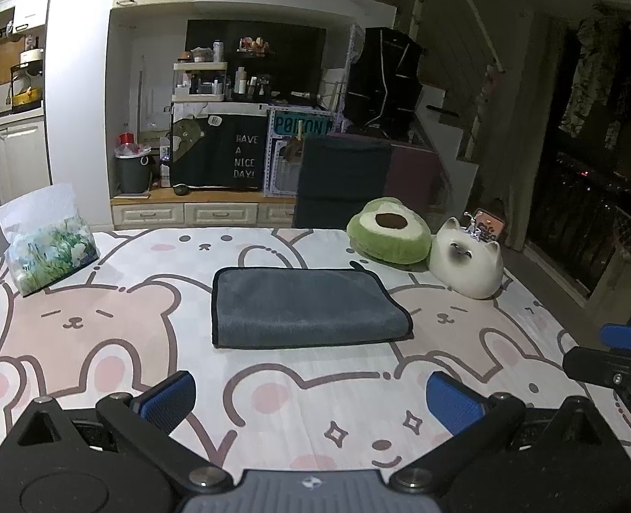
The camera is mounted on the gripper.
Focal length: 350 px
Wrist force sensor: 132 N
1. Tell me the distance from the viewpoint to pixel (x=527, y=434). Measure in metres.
0.08 meters
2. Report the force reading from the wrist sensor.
132 N
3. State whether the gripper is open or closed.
Open
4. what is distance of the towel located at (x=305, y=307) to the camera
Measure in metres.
0.54 meters
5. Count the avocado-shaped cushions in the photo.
One
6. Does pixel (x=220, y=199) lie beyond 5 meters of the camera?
no
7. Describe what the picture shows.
A black gripper with blue pads faces a folded grey cloth on a bear-patterned tablecloth, with an avocado cushion, a white cat-shaped container and a floral-printed packet nearby in a home interior.
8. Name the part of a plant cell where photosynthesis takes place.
The chloroplast
